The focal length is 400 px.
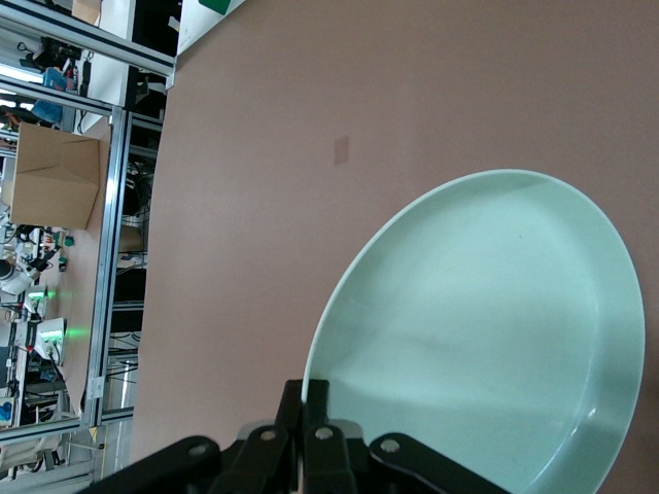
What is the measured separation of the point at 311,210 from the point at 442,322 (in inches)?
12.73

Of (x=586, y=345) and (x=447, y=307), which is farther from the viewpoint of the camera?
(x=586, y=345)

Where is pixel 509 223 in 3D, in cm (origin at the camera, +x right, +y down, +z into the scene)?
(7.1, -1.1, 16.1)

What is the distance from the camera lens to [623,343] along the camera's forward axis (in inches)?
7.08

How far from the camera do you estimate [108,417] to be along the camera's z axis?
1.583 metres

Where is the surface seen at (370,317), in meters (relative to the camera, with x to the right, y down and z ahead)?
(0.014, 0.025, 0.153)

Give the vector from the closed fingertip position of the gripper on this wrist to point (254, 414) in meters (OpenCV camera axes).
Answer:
(-0.094, 0.156, 0.369)

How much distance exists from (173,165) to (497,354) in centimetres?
84.7

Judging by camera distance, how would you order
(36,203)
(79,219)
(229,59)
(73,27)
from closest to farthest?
(229,59), (73,27), (36,203), (79,219)

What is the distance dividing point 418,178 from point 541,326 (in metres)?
0.203

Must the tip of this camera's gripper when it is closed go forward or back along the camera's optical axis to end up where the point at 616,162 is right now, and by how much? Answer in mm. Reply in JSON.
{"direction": "forward", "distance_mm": 74}

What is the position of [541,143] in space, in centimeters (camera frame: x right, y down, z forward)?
(14.3, -7.4, 27.3)

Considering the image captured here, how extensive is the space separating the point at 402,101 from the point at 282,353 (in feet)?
1.044

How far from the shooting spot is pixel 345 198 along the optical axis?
42.4 cm

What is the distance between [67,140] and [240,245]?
1.543 meters

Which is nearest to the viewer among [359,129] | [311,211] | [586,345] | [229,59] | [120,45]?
[586,345]

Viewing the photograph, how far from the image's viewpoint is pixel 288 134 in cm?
51.9

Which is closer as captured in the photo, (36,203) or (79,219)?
(36,203)

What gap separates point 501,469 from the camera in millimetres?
177

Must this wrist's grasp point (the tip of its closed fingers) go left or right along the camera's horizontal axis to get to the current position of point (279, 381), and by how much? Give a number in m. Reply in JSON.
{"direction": "left", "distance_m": 0.055}

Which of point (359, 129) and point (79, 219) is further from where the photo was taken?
point (79, 219)

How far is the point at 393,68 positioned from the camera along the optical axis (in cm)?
38.4

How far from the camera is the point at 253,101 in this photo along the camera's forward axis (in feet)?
1.975

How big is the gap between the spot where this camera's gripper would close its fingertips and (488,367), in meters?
0.078

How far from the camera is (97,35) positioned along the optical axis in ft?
2.839

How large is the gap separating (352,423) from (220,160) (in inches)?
24.03

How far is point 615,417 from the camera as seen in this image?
18.0 cm
